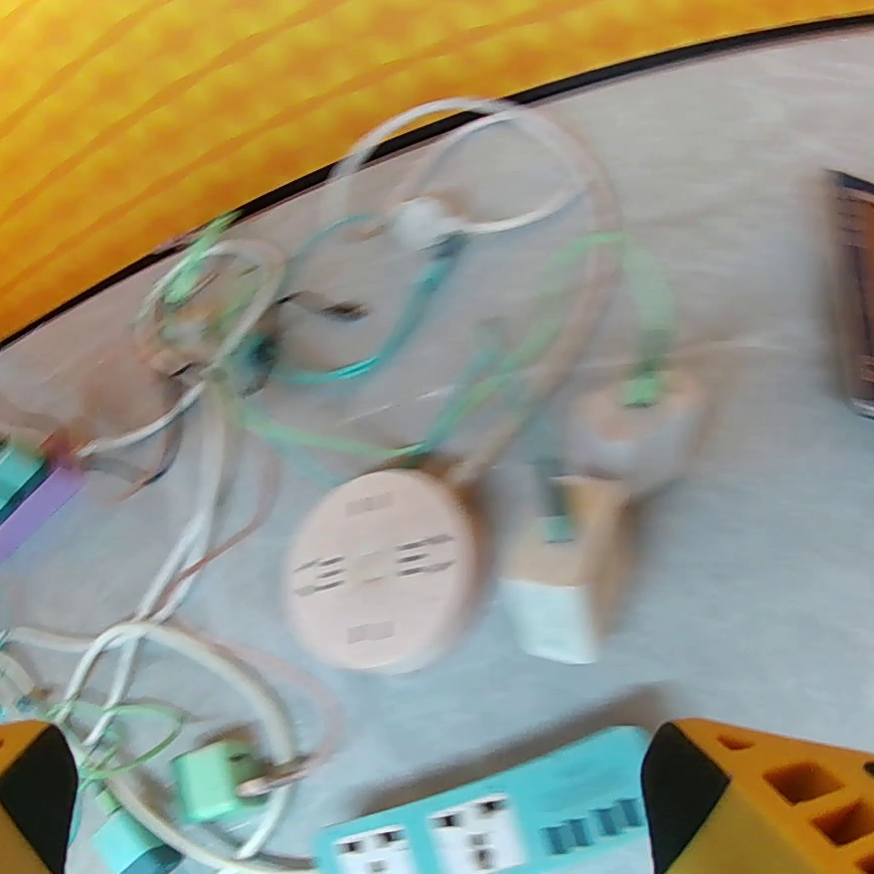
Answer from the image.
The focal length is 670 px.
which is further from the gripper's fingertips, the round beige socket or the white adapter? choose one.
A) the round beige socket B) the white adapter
A
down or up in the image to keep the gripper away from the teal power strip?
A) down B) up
B
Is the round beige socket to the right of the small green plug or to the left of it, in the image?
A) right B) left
B
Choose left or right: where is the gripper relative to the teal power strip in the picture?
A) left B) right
A
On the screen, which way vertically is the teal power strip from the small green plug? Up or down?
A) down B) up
A
